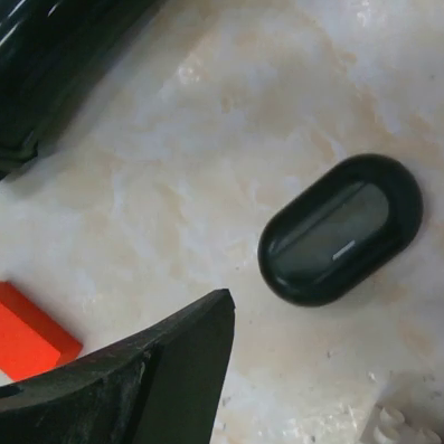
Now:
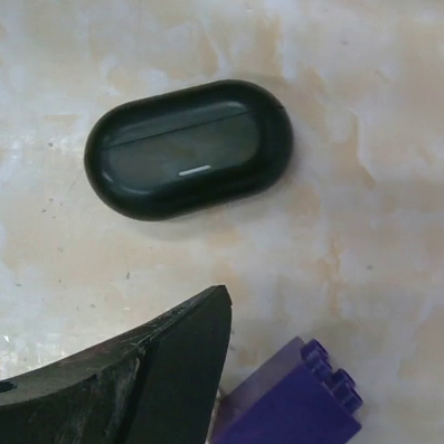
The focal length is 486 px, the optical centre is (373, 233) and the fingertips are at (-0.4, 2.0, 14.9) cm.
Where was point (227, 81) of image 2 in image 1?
[344, 161]
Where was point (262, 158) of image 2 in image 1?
[396, 217]
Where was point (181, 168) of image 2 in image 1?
[333, 251]
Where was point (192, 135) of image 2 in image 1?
[331, 221]
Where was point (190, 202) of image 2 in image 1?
[352, 277]
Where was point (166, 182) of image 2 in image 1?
[325, 268]
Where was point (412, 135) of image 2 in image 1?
out of view
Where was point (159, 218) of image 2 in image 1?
[333, 299]
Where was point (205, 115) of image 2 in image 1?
[335, 200]
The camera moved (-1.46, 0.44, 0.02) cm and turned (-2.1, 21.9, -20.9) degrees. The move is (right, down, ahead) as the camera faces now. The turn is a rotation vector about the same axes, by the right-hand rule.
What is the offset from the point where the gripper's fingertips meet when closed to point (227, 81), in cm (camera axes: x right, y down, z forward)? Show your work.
Match in image 1: (344, 161)
Lens distortion: small
With the camera's turn undone = (344, 161) rotated by (2.1, -21.9, 20.9) degrees = (182, 93)
Parallax in x = 182 - 227 = -45 px
Pixels from centre = 182 - 373 = -191 px
Depth = (focal length * move right - pixels from centre * move ahead) / parallax = (486 * (-1.46) - (-191) * 0.02) / (-45) = (-709.56 - (-3.82)) / (-45) = -705.74 / (-45) = 15.7 cm
Right of the camera = (x - centre x) * depth / focal length = (227 - 373) * 15.7 / 486 = -4.7 cm
Down from the camera = (y - centre y) * depth / focal length = (81 - 233) * 15.7 / 486 = -4.9 cm
From the fingertips = (right, down, depth) - fingertips = (-4.7, -4.9, 15.7) - (-0.4, 2.0, 14.9) = (-4.3, -6.9, 0.8) cm
Between the fingers? no
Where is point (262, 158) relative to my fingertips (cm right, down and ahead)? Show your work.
Match in image 1: (396, 217)
Lens distortion: small
With the camera's turn undone = (396, 217) rotated by (2.1, -21.9, 20.9) degrees = (216, 173)
Parallax in x = 216 - 262 = -46 px
Pixels from centre = 216 - 373 = -157 px
Depth = (focal length * move right - pixels from centre * move ahead) / parallax = (486 * (-1.46) - (-157) * 0.02) / (-46) = (-709.56 - (-3.14)) / (-46) = -706.42 / (-46) = 15.4 cm
Right of the camera = (x - centre x) * depth / focal length = (262 - 373) * 15.4 / 486 = -3.5 cm
Down from the camera = (y - centre y) * depth / focal length = (158 - 233) * 15.4 / 486 = -2.4 cm
From the fingertips = (right, down, depth) - fingertips = (-3.5, -2.4, 15.4) - (-0.4, 2.0, 14.9) = (-3.1, -4.4, 0.5) cm
Between the fingers? no
